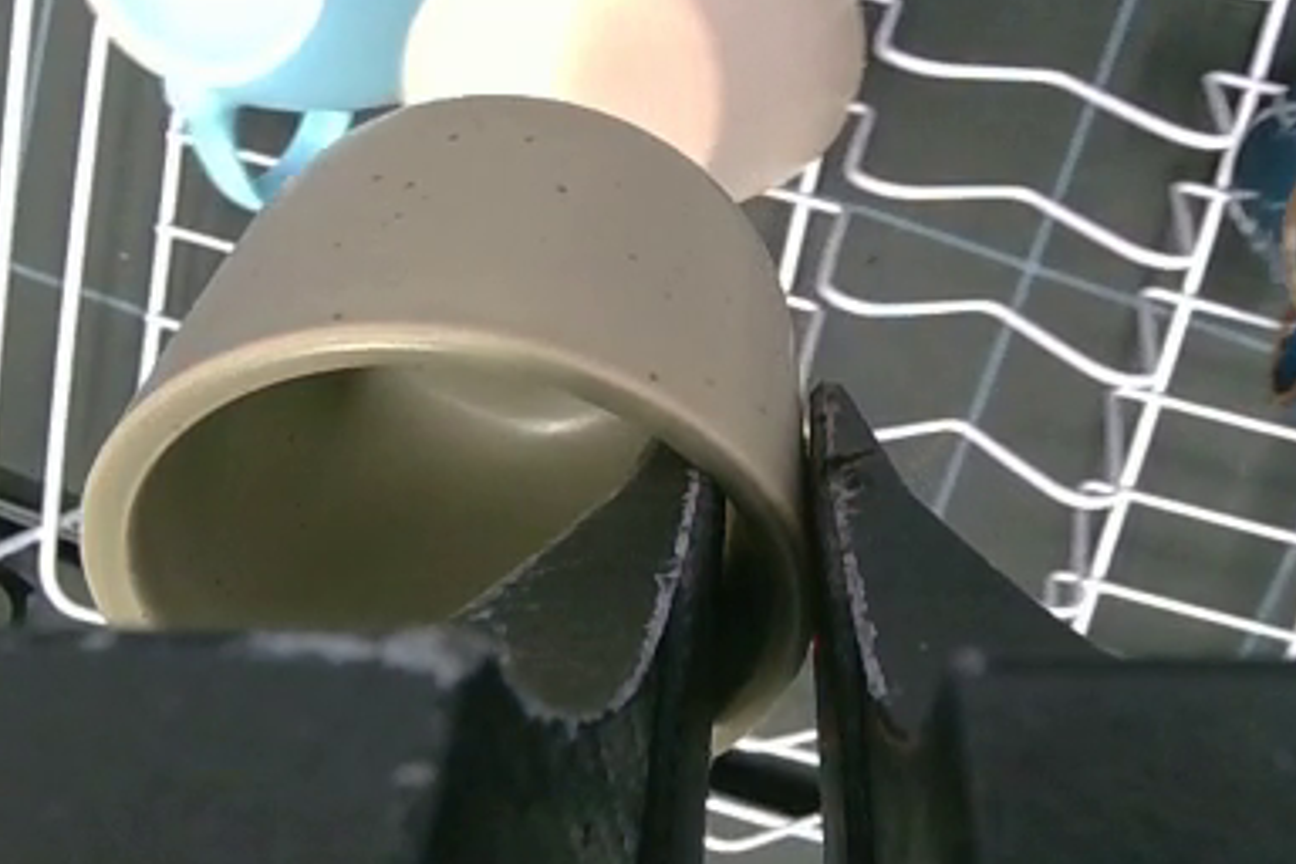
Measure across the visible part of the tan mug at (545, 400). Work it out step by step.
Real size ≈ 5.5 cm
Opposite edges: (179, 333), (800, 447)
Apparent size = √((800 − 179)² + (447 − 333)²) = 631 px
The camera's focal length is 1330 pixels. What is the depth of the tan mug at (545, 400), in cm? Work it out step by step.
Distance from the camera = focal length × real size ÷ apparent size = 1330 × 5.5 ÷ 631 = 11.6 cm
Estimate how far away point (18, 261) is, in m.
0.433
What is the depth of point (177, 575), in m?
0.126
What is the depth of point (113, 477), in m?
0.109
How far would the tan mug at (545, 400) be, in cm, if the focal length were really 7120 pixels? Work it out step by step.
Distance from the camera = focal length × real size ÷ apparent size = 7120 × 5.5 ÷ 631 = 62.1 cm
